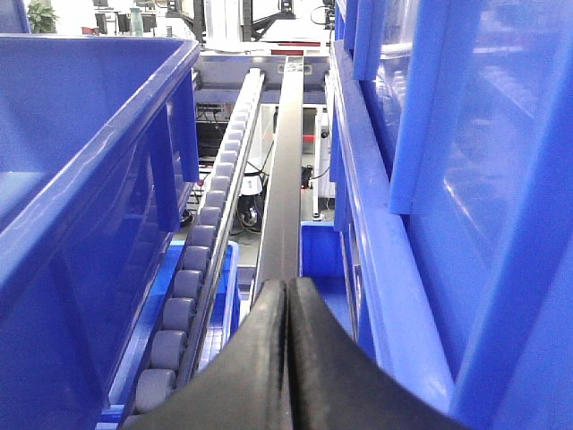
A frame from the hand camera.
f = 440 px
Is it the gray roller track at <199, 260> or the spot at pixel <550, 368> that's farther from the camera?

Comparing the gray roller track at <199, 260> with the spot at pixel <550, 368>, the object at greater depth is the gray roller track at <199, 260>.

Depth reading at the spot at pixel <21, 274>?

In camera coordinates, the spot at pixel <21, 274> has a depth of 17.7 cm.

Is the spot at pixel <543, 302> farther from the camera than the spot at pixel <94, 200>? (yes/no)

No

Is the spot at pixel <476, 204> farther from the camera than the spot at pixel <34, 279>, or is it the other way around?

Of the spot at pixel <476, 204> and the spot at pixel <34, 279>, the one sitting further away is the spot at pixel <34, 279>.

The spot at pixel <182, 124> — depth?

From the lens, the spot at pixel <182, 124> is about 45.3 cm away.

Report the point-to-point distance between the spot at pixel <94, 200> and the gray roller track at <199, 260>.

The estimated distance from the gray roller track at <199, 260> to the spot at pixel <94, 200> is 21.6 cm.

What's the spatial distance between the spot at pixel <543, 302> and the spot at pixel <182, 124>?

Measured point to point, the spot at pixel <543, 302> and the spot at pixel <182, 124> are 39.2 cm apart.

